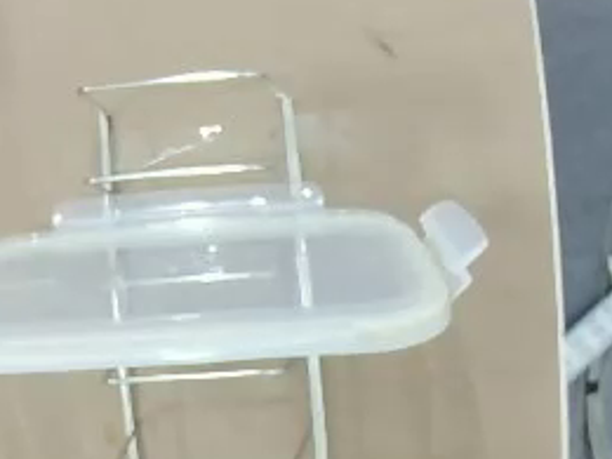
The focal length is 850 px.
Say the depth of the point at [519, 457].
40.1 cm
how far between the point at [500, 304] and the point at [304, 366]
9.7 cm
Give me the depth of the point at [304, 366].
39.8 cm
